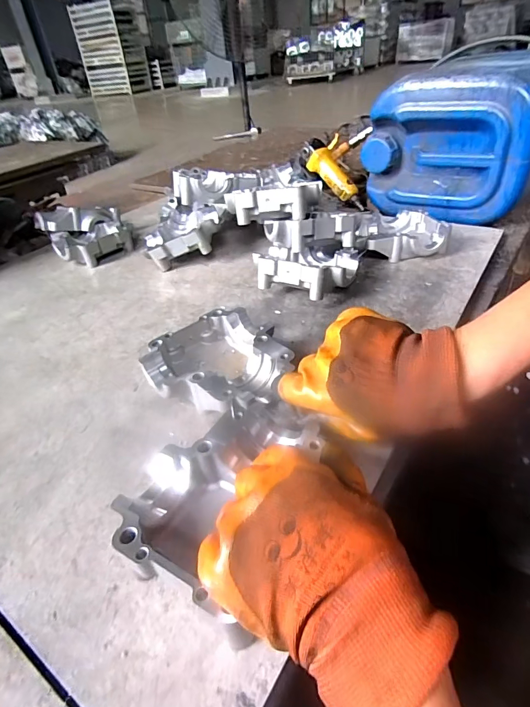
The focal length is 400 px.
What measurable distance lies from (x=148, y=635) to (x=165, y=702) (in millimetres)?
37

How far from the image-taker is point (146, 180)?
1.167 meters

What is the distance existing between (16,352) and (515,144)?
806mm

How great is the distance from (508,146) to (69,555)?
79.7 centimetres

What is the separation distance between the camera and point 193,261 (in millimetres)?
681

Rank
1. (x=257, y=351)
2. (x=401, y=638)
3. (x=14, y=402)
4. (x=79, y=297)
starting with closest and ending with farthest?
(x=401, y=638), (x=257, y=351), (x=14, y=402), (x=79, y=297)

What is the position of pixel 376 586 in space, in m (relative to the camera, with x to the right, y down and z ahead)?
(0.053, 0.110, 0.186)

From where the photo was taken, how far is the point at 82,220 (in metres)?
0.775

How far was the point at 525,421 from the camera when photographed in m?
0.445

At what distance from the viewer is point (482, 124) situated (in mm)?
630

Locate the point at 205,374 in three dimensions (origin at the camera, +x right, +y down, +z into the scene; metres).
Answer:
(-0.057, 0.020, 0.375)

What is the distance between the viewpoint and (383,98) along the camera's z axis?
69.6cm

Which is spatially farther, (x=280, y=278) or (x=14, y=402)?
(x=280, y=278)

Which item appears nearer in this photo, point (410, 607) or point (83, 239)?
point (410, 607)

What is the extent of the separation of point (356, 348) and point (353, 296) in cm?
26.7

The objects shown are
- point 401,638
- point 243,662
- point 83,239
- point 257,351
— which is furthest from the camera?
point 83,239

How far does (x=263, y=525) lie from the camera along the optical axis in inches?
8.11

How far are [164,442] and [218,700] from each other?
200mm

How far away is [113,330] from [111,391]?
0.429 ft

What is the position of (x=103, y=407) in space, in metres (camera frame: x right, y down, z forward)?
(-0.168, 0.056, 0.413)

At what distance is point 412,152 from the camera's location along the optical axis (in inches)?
28.52

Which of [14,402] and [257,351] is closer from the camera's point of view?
[257,351]

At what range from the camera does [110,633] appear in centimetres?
24.7
